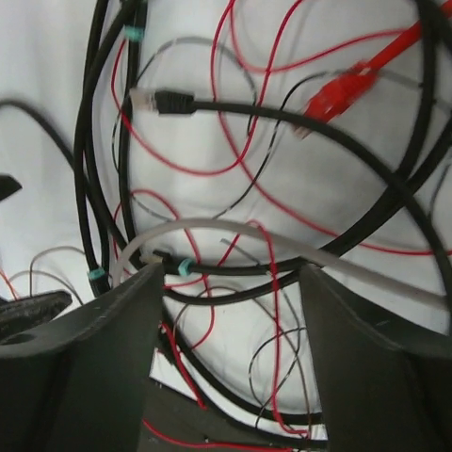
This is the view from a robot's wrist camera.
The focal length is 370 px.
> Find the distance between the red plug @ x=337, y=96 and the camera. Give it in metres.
It's about 0.165 m away.
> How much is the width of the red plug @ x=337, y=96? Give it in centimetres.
About 1.4 cm.
